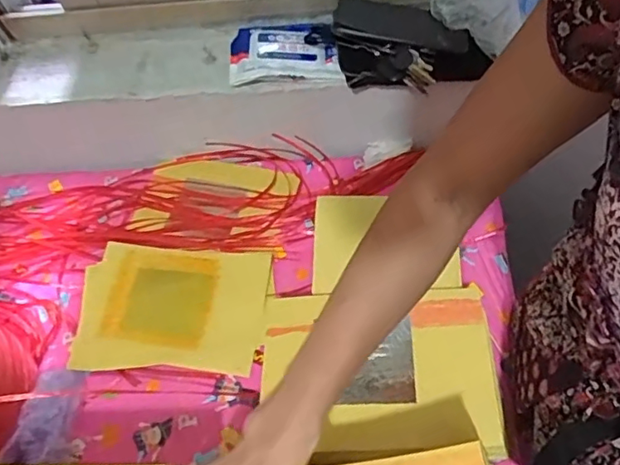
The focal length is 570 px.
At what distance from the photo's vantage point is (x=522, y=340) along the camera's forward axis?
53.5 centimetres

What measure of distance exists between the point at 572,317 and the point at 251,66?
1.647 ft

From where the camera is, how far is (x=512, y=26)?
2.204 ft

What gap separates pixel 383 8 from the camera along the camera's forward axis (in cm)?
72.1

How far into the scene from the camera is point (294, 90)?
72.2 cm

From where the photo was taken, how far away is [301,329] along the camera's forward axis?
0.611 m

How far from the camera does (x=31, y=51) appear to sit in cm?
86.3

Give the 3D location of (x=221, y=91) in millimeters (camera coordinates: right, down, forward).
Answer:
(-116, -185, 746)

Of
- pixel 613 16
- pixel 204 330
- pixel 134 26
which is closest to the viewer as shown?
pixel 613 16

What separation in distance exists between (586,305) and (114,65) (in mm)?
693

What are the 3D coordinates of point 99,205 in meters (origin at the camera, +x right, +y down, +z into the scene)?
(-0.312, -0.041, 0.857)

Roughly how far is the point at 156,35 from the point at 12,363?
468 millimetres

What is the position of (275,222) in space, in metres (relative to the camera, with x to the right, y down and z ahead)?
(-0.047, -0.014, 0.776)

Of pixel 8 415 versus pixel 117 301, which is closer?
pixel 8 415

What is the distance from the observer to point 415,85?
671 millimetres

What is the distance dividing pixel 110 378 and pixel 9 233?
0.302 meters

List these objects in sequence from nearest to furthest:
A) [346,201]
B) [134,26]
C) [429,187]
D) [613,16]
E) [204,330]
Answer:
[613,16] < [429,187] < [346,201] < [204,330] < [134,26]

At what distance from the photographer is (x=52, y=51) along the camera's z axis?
33.60 inches

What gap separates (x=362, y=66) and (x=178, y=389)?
17.59 inches

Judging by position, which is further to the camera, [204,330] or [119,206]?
[119,206]

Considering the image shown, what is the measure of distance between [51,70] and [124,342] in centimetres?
41.9

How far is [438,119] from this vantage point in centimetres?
76.6

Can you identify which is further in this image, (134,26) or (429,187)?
(134,26)
